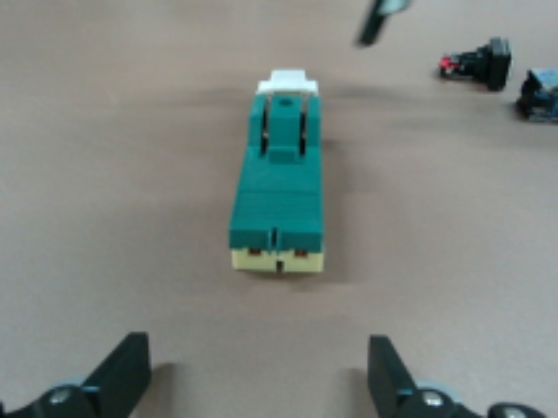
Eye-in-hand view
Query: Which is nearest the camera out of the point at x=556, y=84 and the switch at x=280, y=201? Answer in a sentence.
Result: The nearer to the camera, of the point at x=556, y=84 and the switch at x=280, y=201, is the switch at x=280, y=201.
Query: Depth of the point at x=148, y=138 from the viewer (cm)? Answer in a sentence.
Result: The estimated depth of the point at x=148, y=138 from the camera is 28.2 cm.
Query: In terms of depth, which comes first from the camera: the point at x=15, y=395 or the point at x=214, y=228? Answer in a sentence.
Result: In this photo, of the point at x=15, y=395 and the point at x=214, y=228, the one closer to the camera is the point at x=15, y=395.
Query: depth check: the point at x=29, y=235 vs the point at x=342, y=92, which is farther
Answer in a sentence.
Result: In this photo, of the point at x=29, y=235 and the point at x=342, y=92, the more distant one is the point at x=342, y=92.
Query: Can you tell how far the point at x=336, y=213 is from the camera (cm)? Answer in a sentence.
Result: The estimated depth of the point at x=336, y=213 from the camera is 21.6 cm.
